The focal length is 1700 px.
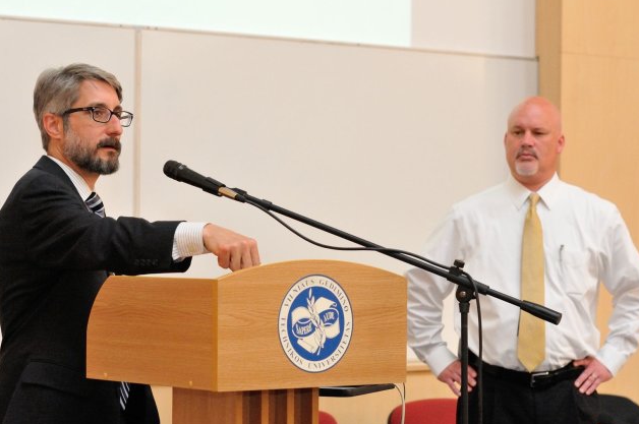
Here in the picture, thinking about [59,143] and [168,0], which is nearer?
[59,143]

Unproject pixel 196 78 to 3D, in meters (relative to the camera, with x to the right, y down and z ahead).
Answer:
(-0.55, -0.60, 7.68)

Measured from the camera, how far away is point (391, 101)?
8.34 m

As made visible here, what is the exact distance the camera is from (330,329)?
3971 millimetres

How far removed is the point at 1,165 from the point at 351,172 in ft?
6.04

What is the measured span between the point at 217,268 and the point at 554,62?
2.21m

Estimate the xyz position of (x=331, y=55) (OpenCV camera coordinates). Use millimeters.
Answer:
(56, -753, 8155)

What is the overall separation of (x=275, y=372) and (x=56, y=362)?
683mm

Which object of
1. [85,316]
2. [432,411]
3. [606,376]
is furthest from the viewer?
[432,411]

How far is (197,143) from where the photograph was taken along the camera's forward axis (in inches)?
301

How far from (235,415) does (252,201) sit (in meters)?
0.52

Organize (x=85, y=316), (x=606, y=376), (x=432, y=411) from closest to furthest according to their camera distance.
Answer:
1. (x=85, y=316)
2. (x=606, y=376)
3. (x=432, y=411)

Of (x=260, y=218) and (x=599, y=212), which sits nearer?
(x=599, y=212)

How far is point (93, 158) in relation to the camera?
4.57 metres

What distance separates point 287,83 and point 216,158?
553 millimetres

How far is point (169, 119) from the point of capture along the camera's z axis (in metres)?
7.55

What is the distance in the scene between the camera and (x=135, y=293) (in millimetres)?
3965

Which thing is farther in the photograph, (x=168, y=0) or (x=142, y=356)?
(x=168, y=0)

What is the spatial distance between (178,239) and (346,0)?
4437 mm

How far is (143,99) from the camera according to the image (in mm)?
7473

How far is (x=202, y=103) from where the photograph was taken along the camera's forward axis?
7.70 m

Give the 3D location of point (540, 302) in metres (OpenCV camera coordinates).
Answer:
(0.81, 0.33, 6.24)

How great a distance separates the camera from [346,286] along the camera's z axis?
4036mm
